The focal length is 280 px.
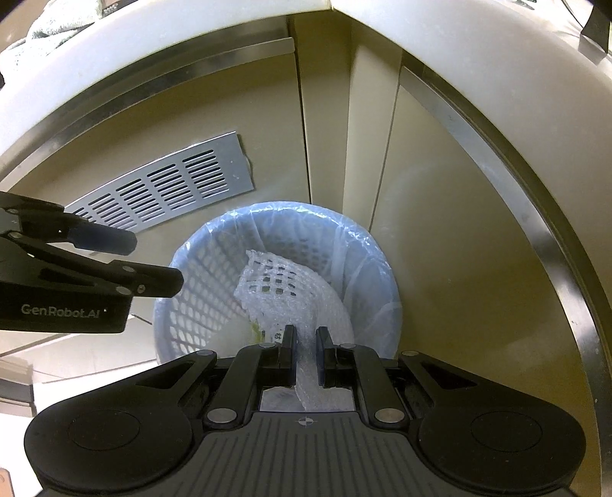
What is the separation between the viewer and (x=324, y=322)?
144 mm

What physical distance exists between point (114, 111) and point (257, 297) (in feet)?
0.603

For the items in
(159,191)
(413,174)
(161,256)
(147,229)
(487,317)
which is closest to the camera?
(487,317)

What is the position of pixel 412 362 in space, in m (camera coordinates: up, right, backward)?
(-0.031, 0.034, -0.081)

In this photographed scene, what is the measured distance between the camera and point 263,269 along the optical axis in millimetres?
160

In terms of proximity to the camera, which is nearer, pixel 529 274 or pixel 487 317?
pixel 529 274

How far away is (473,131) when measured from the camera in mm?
94

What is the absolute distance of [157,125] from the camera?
0.638ft

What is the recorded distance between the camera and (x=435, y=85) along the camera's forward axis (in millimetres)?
107

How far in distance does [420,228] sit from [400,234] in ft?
0.123

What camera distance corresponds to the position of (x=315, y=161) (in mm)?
284

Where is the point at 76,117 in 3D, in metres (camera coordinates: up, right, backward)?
(0.112, -0.173, -0.147)

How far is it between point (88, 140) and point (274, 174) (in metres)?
0.187

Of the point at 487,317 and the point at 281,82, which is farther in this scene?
the point at 281,82

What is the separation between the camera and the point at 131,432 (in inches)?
1.76

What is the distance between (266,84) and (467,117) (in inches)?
6.32

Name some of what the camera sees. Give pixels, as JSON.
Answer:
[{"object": "white foam net sleeve", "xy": [283, 291]}]

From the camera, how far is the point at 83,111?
0.146 m
